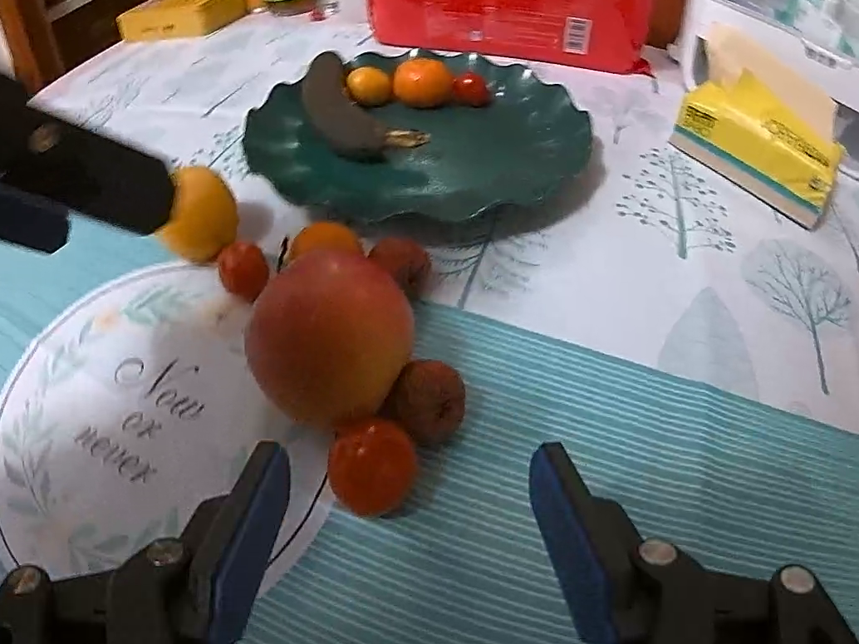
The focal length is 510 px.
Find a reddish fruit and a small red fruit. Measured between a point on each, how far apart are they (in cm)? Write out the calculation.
Reddish fruit: at (372, 458), depth ≈ 16.9 cm
Small red fruit: at (242, 267), depth ≈ 24.3 cm
Difference across the image ≈ 10.2 cm
Depth difference = 24.3 - 16.9 = 7.4 cm
Distance = √(difference across the image² + depth difference²) = √(10.2² + 7.4²) = 12.6 cm
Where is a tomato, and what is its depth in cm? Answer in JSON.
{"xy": [469, 86], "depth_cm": 36.5}
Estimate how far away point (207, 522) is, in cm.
8.8
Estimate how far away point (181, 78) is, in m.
0.470
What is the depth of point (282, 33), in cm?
53.8
